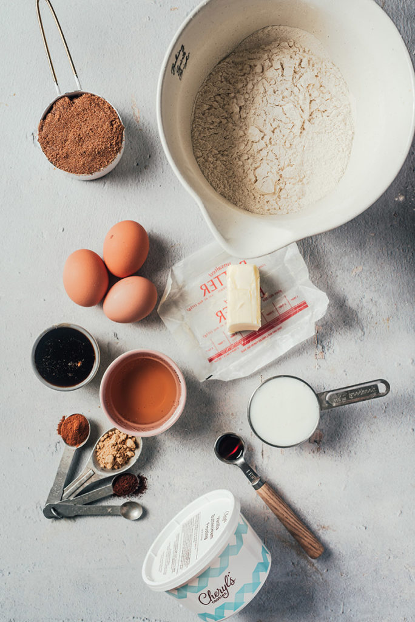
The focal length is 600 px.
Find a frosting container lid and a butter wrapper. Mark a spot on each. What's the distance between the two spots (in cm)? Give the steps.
Frosting container lid: pixel (191, 540), depth ≈ 56.1 cm
Butter wrapper: pixel (209, 311), depth ≈ 62.2 cm
Difference in the image plane ≈ 21.5 cm
Depth difference = 62.2 − 56.1 = 6.1 cm
Straight-line distance = √(difference in the image plane² + depth difference²) = √(21.5² + 6.1²) = 22.3 cm
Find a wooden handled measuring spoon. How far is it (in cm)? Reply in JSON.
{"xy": [266, 493], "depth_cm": 59.8}
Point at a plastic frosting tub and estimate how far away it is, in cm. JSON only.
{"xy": [208, 557], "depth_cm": 52.0}
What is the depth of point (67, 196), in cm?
62.8
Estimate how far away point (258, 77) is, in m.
0.545
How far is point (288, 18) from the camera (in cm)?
53.3
